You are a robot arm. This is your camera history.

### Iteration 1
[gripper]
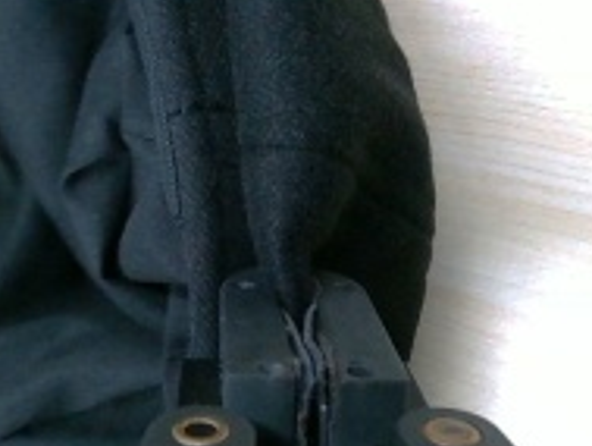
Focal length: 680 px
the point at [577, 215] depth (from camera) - 16.9 centimeters
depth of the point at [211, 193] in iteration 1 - 10.8 centimeters

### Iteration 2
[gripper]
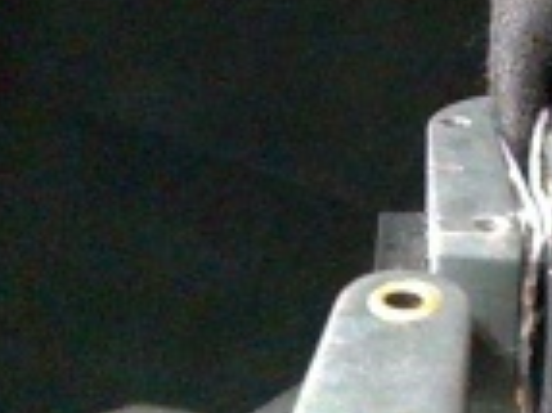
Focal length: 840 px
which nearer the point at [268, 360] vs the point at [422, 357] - The point at [422, 357]
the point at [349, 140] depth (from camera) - 132.5 centimeters
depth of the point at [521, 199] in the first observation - 17.4 centimeters
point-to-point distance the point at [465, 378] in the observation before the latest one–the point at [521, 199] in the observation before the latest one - 4.9 centimeters
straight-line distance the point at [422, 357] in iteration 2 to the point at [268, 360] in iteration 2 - 136.7 centimeters
